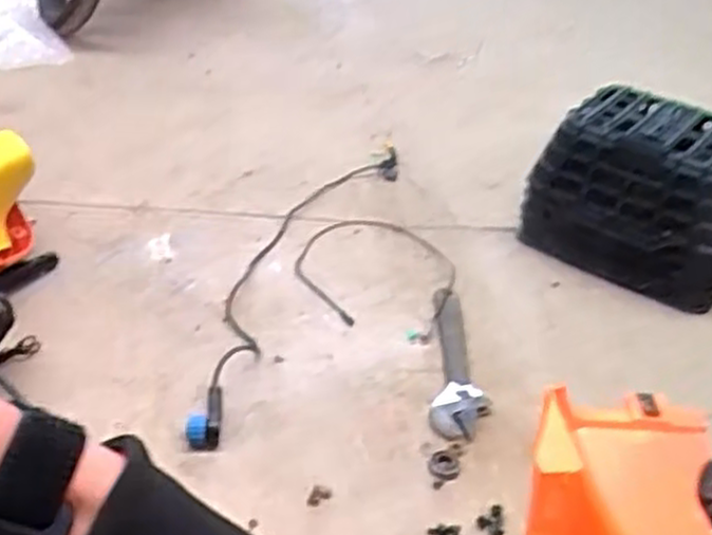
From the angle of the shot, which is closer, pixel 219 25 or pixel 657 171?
pixel 657 171

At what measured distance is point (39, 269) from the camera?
3.735 feet

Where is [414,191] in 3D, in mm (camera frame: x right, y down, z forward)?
(104, -135, 1470)

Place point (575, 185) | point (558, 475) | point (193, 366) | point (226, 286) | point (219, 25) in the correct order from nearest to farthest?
point (558, 475)
point (193, 366)
point (226, 286)
point (575, 185)
point (219, 25)

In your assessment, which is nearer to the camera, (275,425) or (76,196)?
(275,425)

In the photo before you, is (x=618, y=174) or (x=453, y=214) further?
(x=453, y=214)

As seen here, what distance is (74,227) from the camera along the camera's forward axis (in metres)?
1.315

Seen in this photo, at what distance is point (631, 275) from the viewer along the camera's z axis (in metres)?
1.239

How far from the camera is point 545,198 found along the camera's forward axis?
1313 millimetres

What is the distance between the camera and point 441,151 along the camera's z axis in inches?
65.87

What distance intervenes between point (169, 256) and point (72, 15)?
3.465ft

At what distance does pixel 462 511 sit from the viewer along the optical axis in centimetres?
87.2

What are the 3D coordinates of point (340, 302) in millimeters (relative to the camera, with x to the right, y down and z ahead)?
(-22, 49, 1151)

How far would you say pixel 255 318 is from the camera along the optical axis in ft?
3.601

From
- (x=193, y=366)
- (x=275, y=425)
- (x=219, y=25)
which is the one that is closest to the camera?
(x=275, y=425)

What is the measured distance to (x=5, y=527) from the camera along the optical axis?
9.11 inches

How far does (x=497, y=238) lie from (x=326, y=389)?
477 millimetres

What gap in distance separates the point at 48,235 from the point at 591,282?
0.849 meters

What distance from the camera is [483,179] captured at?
1544 mm

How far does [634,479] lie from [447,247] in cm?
91.9

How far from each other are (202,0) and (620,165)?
1.634 meters

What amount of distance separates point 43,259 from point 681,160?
2.968ft

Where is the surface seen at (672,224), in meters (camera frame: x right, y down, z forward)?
(0.446, -0.061, 1.187)
